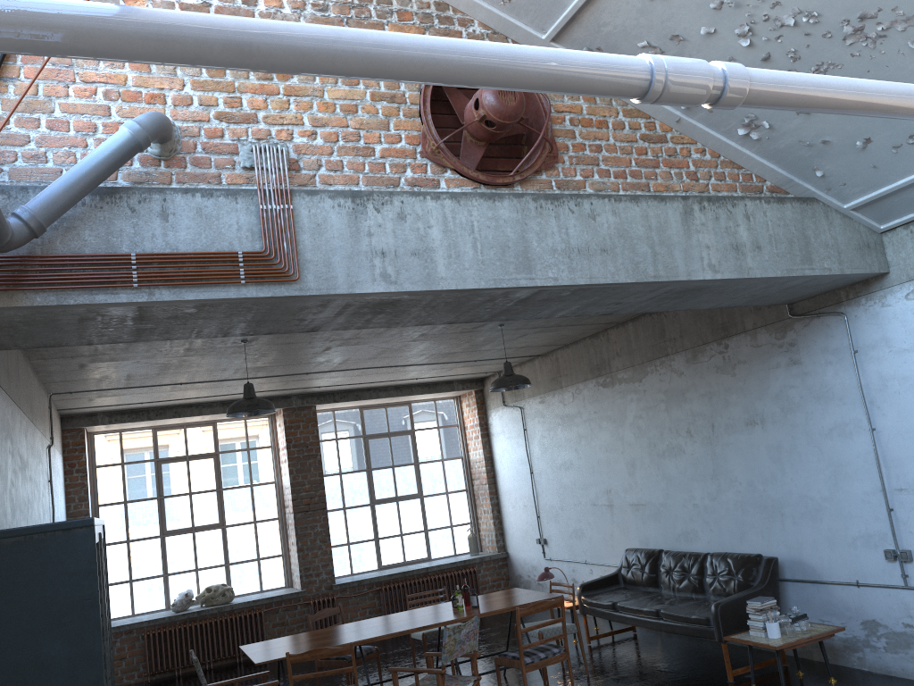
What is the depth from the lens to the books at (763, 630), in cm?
721.2
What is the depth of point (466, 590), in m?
8.271
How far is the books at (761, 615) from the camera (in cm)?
725.2
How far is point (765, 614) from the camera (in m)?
7.239
